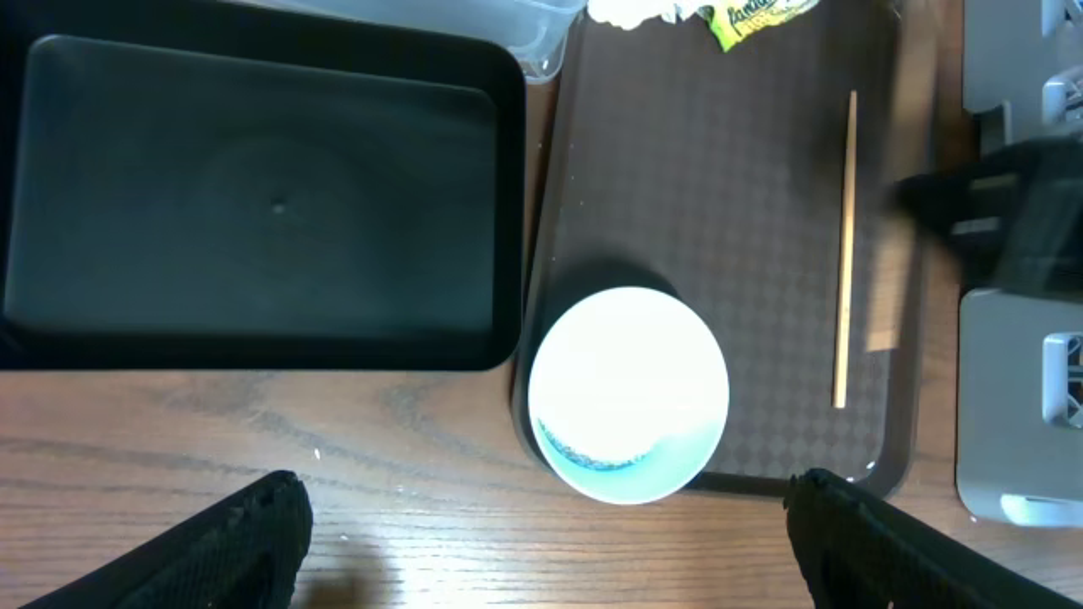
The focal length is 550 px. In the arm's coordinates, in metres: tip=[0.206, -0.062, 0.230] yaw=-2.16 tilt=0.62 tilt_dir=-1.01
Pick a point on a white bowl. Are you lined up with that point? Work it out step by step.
White bowl: at (630, 379)
Going straight down, the gripper lands at: (431, 402)
Error right in the picture ≈ 0.120 m
Error up in the picture ≈ 0.013 m
Picture right, in the arm's axes = (cos(yaw), sin(yaw)) = (cos(-2.16), sin(-2.16)) = (-0.556, -0.831)
Picture up, in the arm's axes = (-sin(yaw), cos(yaw)) = (0.831, -0.556)
Move = error right * picture right + error up * picture up = 0.120 * (-0.556, -0.831) + 0.013 * (0.831, -0.556) = (-0.056, -0.107) m
Target = tip + move = (0.206, -0.062) + (-0.056, -0.107) = (0.150, -0.169) m
Length of the move = sqrt((-0.056)^2 + (-0.107)^2) = 0.121 m
Lined up (within 0.02 m)? 0.121 >= 0.02, so no
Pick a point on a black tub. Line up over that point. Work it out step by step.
Black tub: at (261, 158)
Going straight down, the gripper lands at: (431, 402)
Error right in the picture ≈ -0.099 m
Error up in the picture ≈ 0.137 m
Picture right, in the arm's axes = (cos(yaw), sin(yaw)) = (cos(-2.16), sin(-2.16)) = (-0.556, -0.831)
Picture up, in the arm's axes = (-sin(yaw), cos(yaw)) = (0.831, -0.556)
Move = error right * picture right + error up * picture up = -0.099 * (-0.556, -0.831) + 0.137 * (0.831, -0.556) = (0.169, 0.006) m
Target = tip + move = (0.206, -0.062) + (0.169, 0.006) = (0.375, -0.056) m
Length of the move = sqrt(0.169^2 + 0.006^2) = 0.169 m
Lined up to begin with (within 0.02 m)? 0.169 >= 0.02, so no
